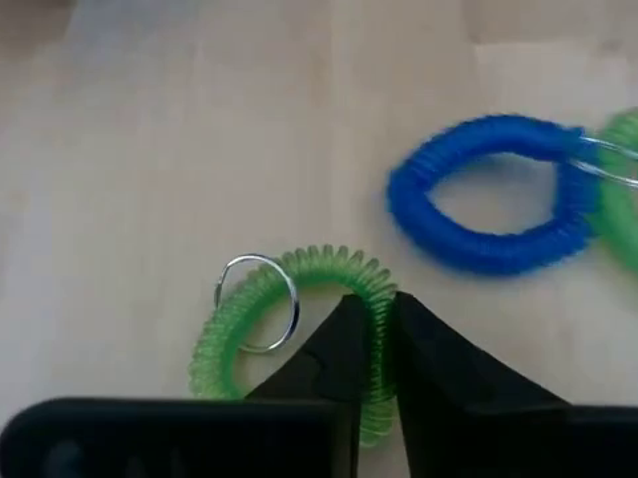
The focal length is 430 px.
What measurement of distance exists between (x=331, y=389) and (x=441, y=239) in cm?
4.3

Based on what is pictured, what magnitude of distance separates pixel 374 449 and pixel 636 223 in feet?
0.240

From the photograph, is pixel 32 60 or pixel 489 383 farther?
pixel 32 60

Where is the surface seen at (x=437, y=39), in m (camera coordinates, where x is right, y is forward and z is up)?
(0.033, 0.118, 0.055)

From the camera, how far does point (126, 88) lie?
11.8 centimetres

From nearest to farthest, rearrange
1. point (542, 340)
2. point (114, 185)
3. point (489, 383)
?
1. point (489, 383)
2. point (542, 340)
3. point (114, 185)

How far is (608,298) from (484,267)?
0.027 m

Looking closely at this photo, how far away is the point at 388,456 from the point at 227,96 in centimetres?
9.5

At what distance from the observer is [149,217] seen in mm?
104

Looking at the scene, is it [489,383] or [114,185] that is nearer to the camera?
[489,383]

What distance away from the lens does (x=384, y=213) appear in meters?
0.098

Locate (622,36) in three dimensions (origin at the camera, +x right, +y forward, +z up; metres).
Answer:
(0.080, 0.110, 0.053)

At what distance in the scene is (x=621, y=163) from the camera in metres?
0.097

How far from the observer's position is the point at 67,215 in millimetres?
106

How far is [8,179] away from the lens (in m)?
0.110

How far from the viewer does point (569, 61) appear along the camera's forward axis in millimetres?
113

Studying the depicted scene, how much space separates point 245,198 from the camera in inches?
4.11
